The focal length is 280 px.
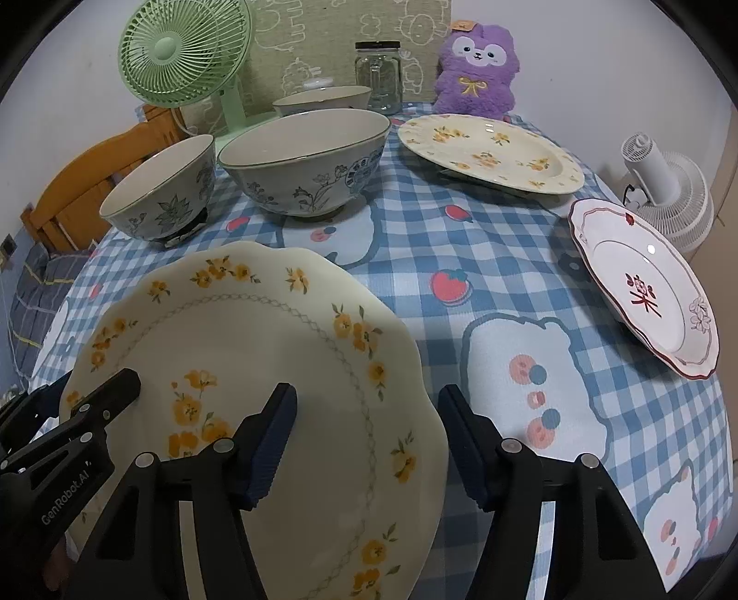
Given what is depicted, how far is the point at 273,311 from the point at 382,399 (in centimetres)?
7.3

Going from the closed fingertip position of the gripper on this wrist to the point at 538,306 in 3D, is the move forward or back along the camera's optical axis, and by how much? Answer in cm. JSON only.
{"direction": "forward", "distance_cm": 2.2}

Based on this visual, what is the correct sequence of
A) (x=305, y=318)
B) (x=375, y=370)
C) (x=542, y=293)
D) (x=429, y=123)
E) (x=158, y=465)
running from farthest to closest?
(x=429, y=123), (x=542, y=293), (x=305, y=318), (x=375, y=370), (x=158, y=465)

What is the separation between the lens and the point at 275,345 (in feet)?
0.441

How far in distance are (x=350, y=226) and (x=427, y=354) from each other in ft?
0.371

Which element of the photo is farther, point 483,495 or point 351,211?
point 351,211

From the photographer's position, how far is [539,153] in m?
0.249

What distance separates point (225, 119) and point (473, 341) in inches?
19.56

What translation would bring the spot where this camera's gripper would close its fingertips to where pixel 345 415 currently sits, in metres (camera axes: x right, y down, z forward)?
(-0.010, 0.003, -0.019)

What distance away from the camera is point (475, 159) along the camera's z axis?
260 millimetres

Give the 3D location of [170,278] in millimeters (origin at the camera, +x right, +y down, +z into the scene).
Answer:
(-119, -24, 142)

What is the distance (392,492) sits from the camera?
0.083 metres

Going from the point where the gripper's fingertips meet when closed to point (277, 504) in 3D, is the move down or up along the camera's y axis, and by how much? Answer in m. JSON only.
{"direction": "down", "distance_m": 0.041}

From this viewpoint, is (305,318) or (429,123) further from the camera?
(429,123)

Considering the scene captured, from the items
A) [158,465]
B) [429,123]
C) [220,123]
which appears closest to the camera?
[158,465]

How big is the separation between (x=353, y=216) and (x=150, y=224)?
0.539 ft

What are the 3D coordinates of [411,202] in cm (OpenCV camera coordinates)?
(3.7, -9.3, 21.6)

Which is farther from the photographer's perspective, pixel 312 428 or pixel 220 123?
pixel 220 123

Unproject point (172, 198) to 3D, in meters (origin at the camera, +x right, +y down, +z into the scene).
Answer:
(-0.145, -0.089, 0.163)

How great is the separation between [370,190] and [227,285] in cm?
14.8

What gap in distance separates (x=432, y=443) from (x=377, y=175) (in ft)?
0.783

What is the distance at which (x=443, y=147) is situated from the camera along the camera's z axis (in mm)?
268

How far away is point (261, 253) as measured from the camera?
0.141 metres

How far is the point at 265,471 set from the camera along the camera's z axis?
0.074 m

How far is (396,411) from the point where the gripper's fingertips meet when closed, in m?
0.033

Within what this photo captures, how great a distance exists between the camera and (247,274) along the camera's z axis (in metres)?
0.144

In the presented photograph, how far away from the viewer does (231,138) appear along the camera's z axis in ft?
1.106
